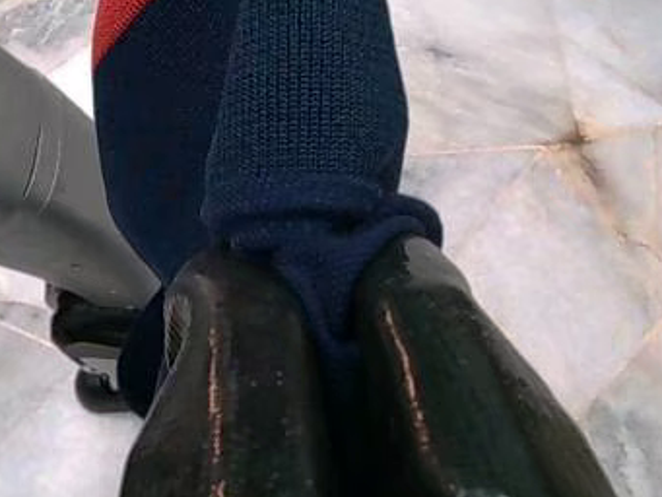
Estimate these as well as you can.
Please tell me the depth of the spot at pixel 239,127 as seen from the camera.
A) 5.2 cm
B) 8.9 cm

B

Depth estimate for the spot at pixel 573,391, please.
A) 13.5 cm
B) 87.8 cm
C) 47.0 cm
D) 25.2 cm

B

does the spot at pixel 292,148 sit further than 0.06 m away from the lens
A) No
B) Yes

B

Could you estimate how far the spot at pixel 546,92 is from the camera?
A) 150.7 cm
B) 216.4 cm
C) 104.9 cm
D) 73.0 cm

C

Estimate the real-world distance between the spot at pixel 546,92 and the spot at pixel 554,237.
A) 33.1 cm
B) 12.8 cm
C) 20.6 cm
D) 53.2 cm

C

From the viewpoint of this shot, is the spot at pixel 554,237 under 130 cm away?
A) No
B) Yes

B

